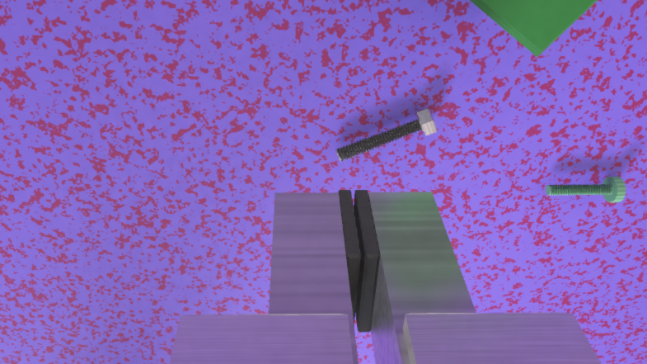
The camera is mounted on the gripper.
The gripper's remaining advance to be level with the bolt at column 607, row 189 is 3.8 cm.
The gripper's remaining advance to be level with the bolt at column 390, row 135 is 3.7 cm.
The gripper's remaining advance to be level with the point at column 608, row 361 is 4.5 cm.
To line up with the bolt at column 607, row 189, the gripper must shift right.
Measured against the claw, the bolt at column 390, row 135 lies right.
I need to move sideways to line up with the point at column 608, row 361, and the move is 11.1 cm to the right.
